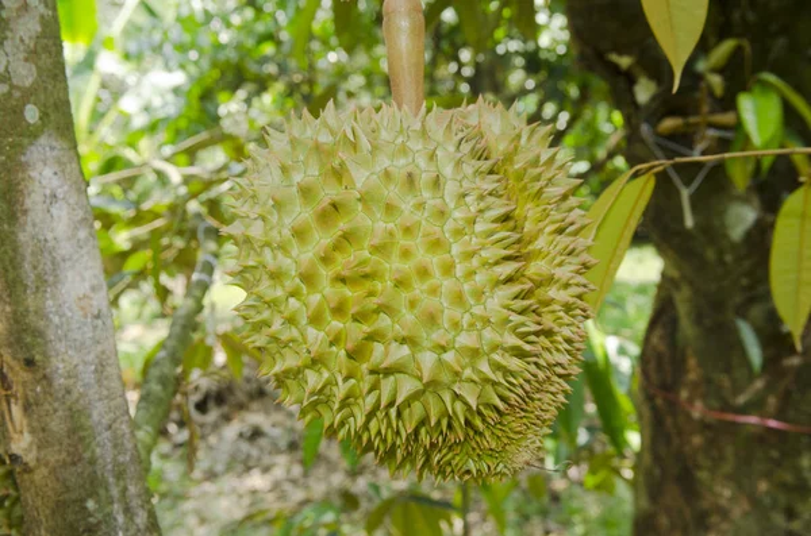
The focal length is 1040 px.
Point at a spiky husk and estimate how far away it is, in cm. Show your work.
Pixel: (416, 282)
Opposite edges: (308, 115), (525, 463)
Apparent span = √((525 − 308)² + (463 − 115)²) = 410 px
Actual span ≈ 22.4 cm
Distance from the camera = focal length × actual span / apparent span = 1040 × 22.4 / 410 = 56.8 cm
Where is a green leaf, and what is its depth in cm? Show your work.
Pixel: (792, 262)
Opposite edges: (798, 188), (798, 350)
Apparent span = 350 − 188 = 162 px
Actual span ≈ 10.6 cm
Distance from the camera = focal length × actual span / apparent span = 1040 × 10.6 / 162 = 68.0 cm
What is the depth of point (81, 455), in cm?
54.7
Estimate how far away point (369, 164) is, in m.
0.566
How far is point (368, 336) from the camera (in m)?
0.562
